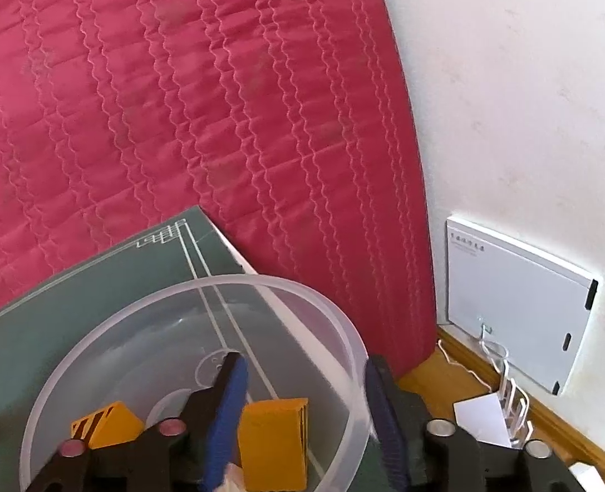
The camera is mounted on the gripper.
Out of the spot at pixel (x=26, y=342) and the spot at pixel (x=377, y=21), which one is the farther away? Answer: spot at pixel (x=377, y=21)
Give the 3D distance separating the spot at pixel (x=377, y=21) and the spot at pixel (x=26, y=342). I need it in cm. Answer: 83.2
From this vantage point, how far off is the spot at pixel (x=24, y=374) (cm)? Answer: 25.8
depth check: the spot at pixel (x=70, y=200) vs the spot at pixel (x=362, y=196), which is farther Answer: spot at pixel (x=362, y=196)
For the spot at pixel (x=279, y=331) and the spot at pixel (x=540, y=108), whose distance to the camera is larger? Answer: spot at pixel (x=540, y=108)
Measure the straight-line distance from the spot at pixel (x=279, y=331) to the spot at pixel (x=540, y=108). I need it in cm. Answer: 55.9
